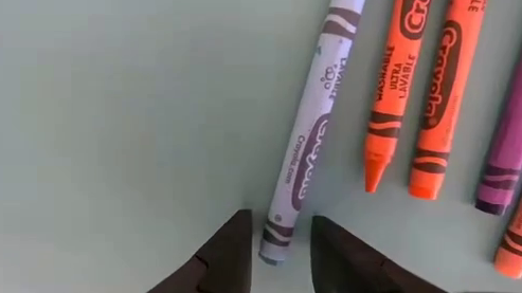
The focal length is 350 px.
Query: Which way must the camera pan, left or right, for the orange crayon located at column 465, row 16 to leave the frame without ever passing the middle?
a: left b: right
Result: a
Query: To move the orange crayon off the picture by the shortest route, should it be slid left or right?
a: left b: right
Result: b
